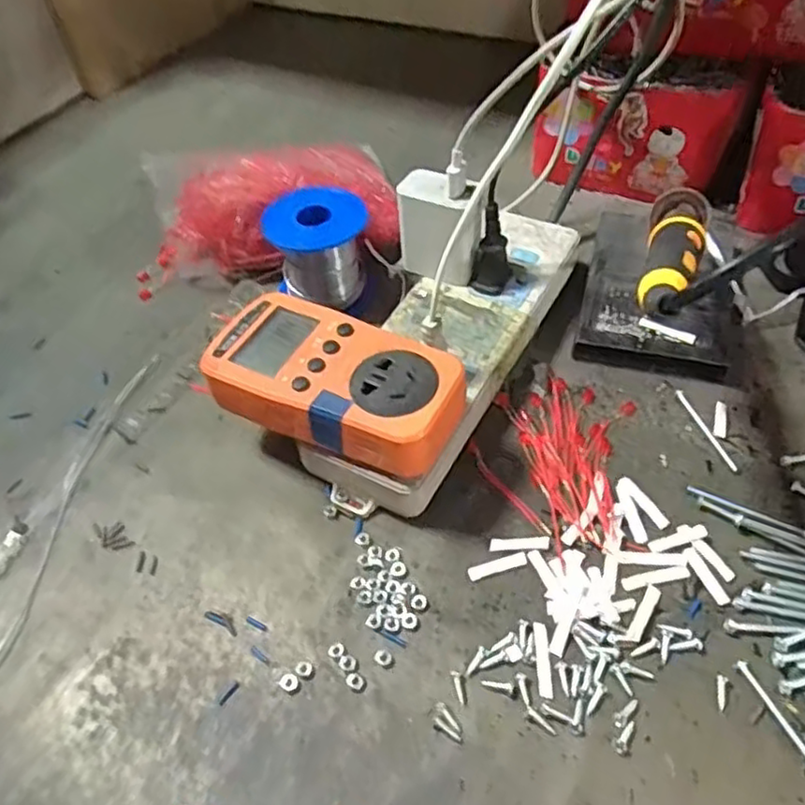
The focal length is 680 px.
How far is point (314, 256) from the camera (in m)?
0.421
